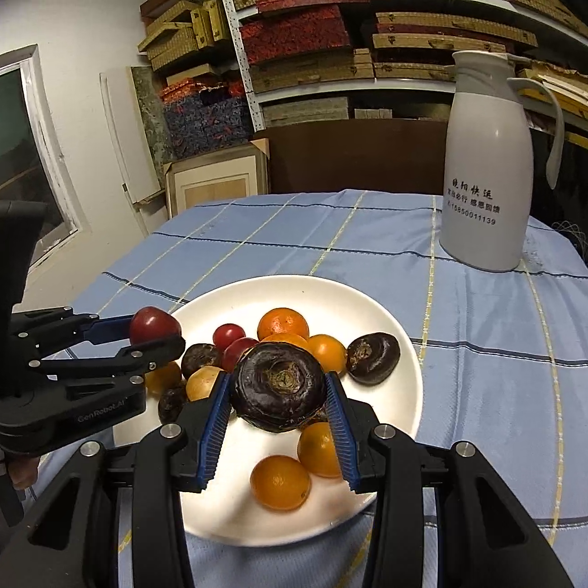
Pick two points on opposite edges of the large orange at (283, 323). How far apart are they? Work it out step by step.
Physical size ≈ 4.2 cm
Opposite edges: (258, 324), (306, 323)
Apparent size = √((306 - 258)² + (324 - 323)²) = 48 px
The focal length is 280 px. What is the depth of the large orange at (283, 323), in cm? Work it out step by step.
Depth = focal length × physical size / apparent size = 280 × 4.2 / 48 = 24.5 cm
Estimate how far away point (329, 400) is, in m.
0.108
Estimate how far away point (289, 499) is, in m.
0.136
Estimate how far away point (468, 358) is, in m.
0.214
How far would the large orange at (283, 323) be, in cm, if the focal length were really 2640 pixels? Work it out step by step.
Depth = focal length × physical size / apparent size = 2640 × 4.2 / 48 = 231.0 cm
